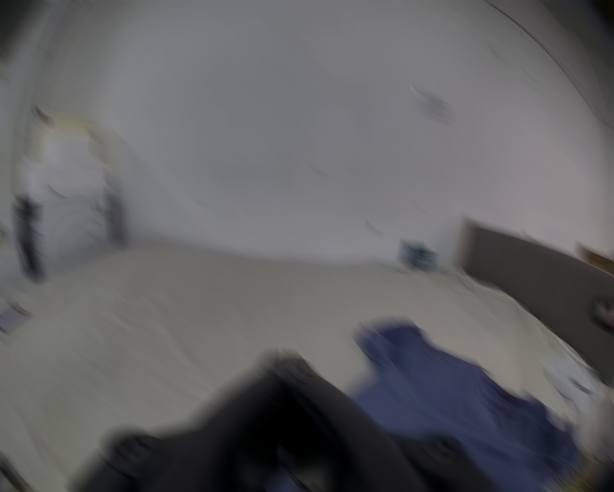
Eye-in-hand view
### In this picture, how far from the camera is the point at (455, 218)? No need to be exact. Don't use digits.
one hundred twenty centimetres

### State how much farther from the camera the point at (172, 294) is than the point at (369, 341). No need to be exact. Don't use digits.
twelve centimetres

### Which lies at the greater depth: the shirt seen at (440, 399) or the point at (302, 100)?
the point at (302, 100)

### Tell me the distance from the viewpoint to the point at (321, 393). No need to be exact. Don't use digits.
seven centimetres

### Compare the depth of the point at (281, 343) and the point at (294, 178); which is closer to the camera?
the point at (281, 343)

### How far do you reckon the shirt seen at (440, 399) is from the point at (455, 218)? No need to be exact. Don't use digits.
one hundred twenty centimetres

